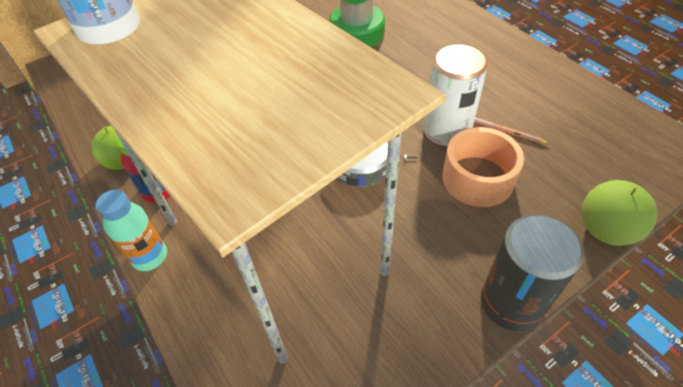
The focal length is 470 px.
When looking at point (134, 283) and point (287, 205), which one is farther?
point (134, 283)

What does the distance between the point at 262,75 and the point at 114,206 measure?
9.40 inches

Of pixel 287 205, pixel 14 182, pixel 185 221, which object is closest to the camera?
pixel 287 205

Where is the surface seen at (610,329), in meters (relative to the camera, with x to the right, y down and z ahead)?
(0.737, 0.372, 1.296)

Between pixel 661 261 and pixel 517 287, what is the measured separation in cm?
128.1

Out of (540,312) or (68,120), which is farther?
(68,120)

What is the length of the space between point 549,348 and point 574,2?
5.817 feet

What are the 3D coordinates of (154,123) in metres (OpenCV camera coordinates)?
(-0.124, -0.046, 0.314)

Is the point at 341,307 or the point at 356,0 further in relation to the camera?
the point at 356,0

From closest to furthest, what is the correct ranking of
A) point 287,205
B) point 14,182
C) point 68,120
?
point 287,205
point 68,120
point 14,182

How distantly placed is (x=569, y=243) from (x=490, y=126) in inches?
11.40

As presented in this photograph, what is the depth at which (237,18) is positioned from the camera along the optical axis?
1.271 ft

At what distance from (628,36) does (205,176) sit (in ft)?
7.786

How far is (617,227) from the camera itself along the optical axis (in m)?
0.505

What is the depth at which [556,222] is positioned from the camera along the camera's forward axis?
424mm

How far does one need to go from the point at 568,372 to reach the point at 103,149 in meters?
1.210

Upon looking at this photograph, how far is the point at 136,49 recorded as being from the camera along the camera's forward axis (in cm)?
36.6

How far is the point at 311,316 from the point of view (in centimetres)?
50.8

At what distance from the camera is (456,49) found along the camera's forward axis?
587 millimetres

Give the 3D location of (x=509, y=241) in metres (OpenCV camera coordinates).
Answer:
(0.148, 0.042, 0.416)

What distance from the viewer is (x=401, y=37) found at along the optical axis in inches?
32.03

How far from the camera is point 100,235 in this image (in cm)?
155.3

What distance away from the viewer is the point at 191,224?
1.931ft
